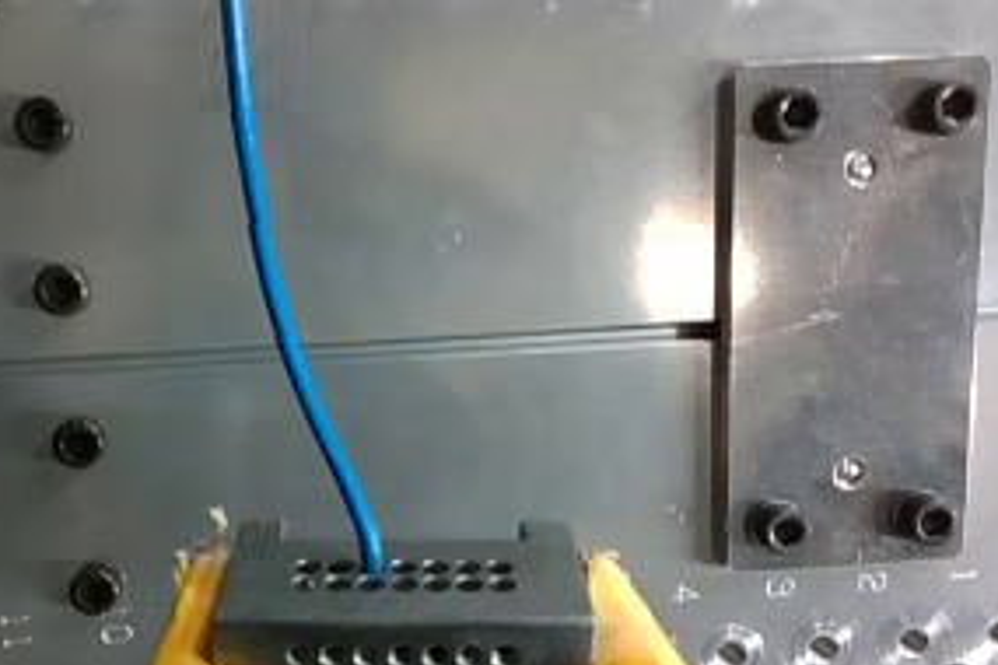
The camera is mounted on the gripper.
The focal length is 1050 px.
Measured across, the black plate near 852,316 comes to 5.1 centimeters.
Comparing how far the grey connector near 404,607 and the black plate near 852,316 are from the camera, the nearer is the grey connector.
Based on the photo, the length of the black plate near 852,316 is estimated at 9.9 centimeters.
